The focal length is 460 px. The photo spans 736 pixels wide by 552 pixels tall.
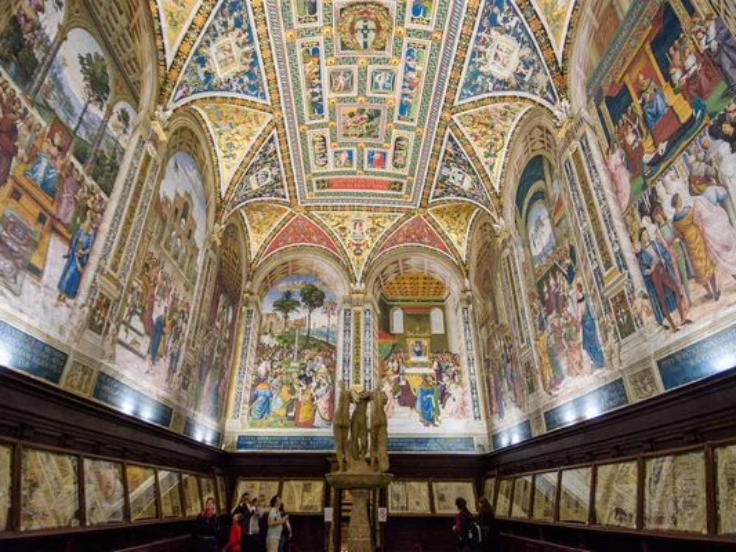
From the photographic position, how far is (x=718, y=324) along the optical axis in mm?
5464

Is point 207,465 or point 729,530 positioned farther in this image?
point 207,465

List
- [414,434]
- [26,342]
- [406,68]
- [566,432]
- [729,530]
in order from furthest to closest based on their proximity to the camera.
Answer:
[414,434], [406,68], [566,432], [26,342], [729,530]

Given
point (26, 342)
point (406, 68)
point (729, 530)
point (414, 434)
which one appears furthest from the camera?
point (414, 434)

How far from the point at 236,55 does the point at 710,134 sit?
932cm

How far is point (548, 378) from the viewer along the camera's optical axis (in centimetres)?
1024

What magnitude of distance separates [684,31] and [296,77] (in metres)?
8.29

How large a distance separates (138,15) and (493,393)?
519 inches

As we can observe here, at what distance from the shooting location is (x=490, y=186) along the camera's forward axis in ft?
43.6

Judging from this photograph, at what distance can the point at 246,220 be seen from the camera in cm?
1601

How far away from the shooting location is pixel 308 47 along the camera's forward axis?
11.0 m

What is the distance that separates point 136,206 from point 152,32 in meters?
3.59

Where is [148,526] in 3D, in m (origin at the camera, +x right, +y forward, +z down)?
(-3.84, 7.96, 4.38)

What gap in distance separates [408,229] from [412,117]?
4650mm

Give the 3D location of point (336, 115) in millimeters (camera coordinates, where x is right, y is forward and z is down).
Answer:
(-893, 12817, -4508)

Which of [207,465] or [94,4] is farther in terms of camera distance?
[207,465]

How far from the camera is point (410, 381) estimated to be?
615 inches

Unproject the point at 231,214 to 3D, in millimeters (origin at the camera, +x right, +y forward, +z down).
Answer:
(-4214, 14045, -1893)

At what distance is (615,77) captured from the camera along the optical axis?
7761 mm

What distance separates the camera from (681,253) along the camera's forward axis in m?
6.22

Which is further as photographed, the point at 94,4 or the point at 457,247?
the point at 457,247

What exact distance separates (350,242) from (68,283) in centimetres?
1068

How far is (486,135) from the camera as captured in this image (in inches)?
494
